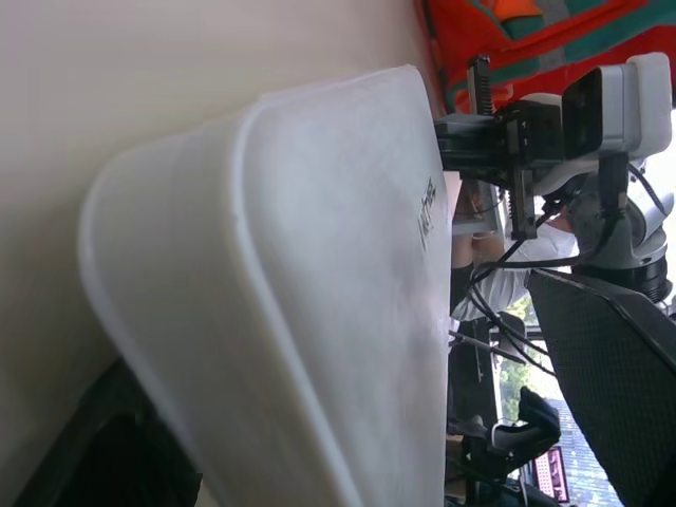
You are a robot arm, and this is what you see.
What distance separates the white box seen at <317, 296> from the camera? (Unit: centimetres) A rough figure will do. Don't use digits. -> seven centimetres
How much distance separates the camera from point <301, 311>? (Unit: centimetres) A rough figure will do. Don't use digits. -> six centimetres
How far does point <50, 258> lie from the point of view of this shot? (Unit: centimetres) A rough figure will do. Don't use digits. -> seven centimetres
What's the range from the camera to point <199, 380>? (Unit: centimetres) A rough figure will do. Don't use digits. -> six centimetres
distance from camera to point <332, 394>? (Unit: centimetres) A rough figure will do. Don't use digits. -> seven centimetres
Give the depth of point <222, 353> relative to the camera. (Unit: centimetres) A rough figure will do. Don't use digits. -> six centimetres
